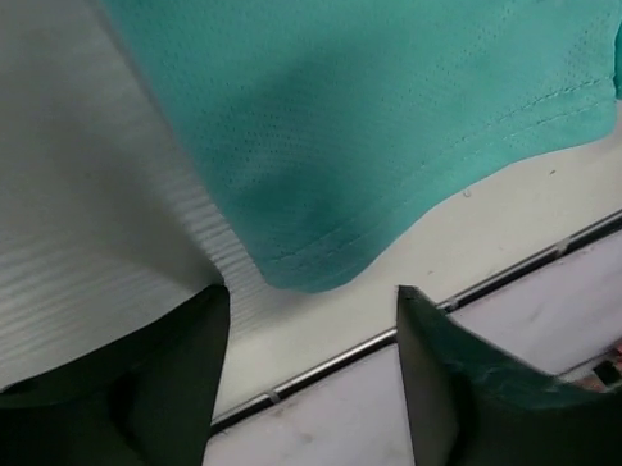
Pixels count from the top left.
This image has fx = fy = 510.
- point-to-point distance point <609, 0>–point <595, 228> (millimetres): 167
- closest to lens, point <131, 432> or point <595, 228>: point <131, 432>
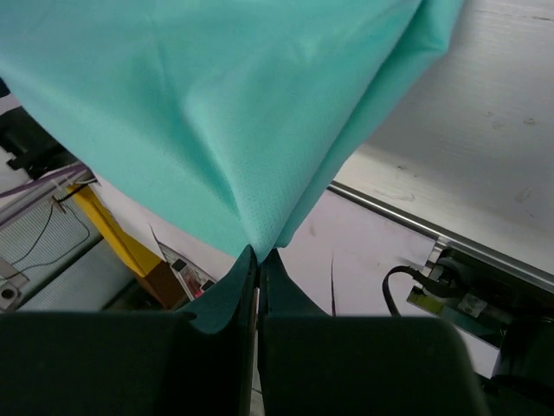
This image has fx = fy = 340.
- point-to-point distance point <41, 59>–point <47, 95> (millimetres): 25
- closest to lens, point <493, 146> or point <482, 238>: point <493, 146>
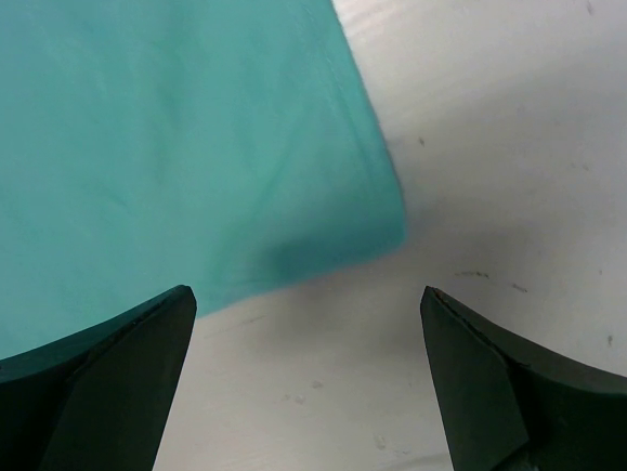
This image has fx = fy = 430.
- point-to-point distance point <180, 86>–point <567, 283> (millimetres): 194
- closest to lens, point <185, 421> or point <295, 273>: point <295, 273>
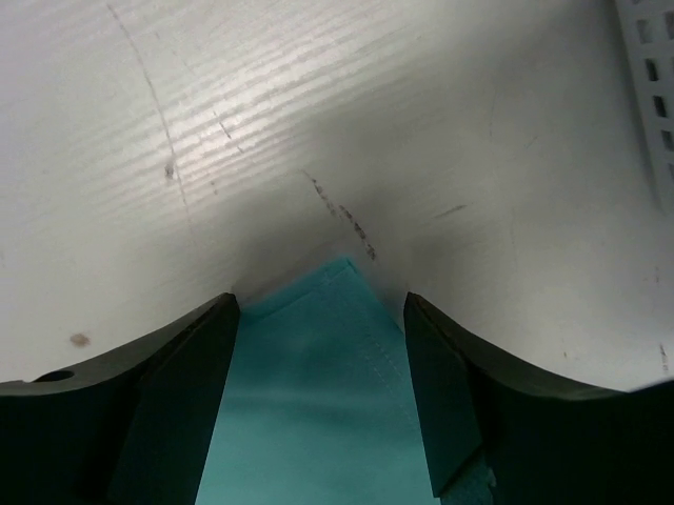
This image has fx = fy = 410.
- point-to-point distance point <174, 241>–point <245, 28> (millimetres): 72
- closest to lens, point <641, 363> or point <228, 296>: point <228, 296>
